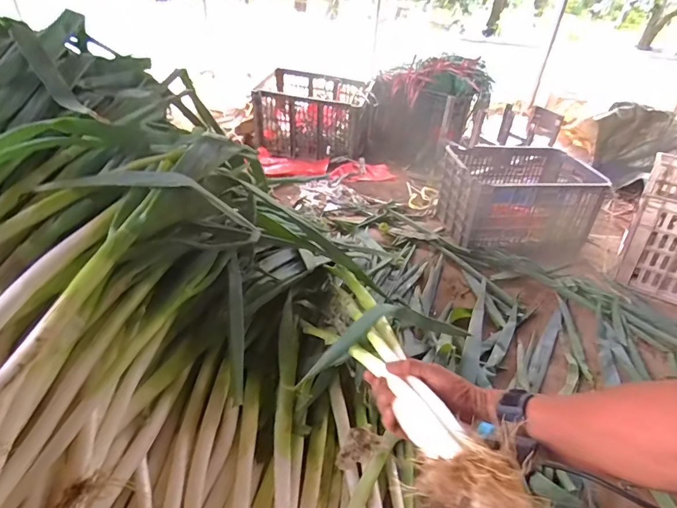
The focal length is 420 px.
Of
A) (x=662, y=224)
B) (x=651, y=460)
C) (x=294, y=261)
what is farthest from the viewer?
(x=662, y=224)

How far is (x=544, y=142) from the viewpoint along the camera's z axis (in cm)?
209.5

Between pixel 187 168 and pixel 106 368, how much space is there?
31.5cm

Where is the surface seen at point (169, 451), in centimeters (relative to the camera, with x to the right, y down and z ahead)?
(-25.5, 30.0, 66.4)

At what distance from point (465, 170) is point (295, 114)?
79.2 cm

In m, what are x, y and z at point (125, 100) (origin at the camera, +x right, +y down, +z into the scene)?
(-0.372, -0.271, 0.775)

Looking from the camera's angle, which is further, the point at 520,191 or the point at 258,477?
the point at 520,191

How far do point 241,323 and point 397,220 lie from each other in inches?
32.97

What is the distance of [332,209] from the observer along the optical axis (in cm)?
152.4

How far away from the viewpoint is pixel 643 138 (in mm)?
1938

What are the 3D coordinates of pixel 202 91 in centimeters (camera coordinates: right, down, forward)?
(-74.8, -90.6, 241.1)

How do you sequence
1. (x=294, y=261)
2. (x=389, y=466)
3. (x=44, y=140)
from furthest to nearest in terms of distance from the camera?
(x=294, y=261)
(x=389, y=466)
(x=44, y=140)

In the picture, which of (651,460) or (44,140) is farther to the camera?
(44,140)

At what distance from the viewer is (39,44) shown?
2.392 ft

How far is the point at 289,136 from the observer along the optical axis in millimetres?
1795

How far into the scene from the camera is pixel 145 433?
652 mm

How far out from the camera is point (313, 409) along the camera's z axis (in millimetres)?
771

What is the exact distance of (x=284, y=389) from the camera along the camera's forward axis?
700 mm

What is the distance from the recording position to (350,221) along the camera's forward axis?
4.823 feet

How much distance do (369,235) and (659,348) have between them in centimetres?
86.3

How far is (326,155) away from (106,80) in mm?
1078

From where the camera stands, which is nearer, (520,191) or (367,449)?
(367,449)

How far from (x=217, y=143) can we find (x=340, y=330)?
41.3cm
